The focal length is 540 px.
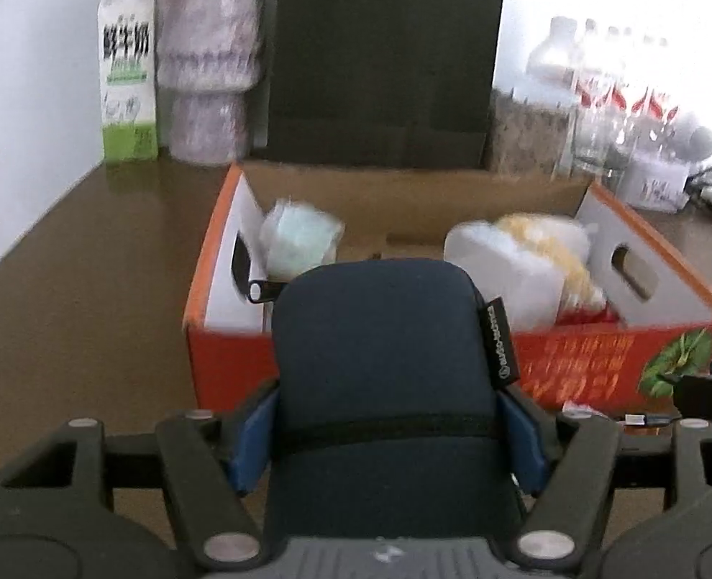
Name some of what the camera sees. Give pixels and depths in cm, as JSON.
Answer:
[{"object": "dark paper bag", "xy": [387, 36], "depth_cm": 54.6}, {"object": "dark blue pouch", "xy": [381, 352], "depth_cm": 13.6}, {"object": "milk carton", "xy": [129, 71], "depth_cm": 57.2}, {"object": "orange cardboard box", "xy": [581, 359], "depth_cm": 27.7}]

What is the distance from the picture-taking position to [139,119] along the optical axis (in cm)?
60.7

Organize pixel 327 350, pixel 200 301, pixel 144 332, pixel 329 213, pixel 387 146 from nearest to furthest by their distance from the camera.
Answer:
pixel 327 350 → pixel 200 301 → pixel 144 332 → pixel 329 213 → pixel 387 146

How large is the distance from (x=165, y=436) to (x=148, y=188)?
52.2 centimetres

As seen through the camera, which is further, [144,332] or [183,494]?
[144,332]

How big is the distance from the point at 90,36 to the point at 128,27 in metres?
0.141

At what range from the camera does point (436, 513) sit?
10.8 centimetres

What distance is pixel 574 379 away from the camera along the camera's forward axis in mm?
286

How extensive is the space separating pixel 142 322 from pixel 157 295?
3.5cm

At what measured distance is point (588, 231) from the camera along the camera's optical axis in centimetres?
43.9

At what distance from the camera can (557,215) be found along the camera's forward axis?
0.479 m

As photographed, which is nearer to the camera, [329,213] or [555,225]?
[555,225]

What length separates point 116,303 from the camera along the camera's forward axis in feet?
1.241

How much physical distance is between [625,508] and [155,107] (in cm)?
63.3

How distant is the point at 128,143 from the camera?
0.618 metres

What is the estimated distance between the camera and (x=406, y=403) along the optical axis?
4.94 inches

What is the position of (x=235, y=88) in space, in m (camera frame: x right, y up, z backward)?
(-0.140, 0.228, -0.574)

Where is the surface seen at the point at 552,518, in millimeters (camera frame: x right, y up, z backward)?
(26, -32, -65)
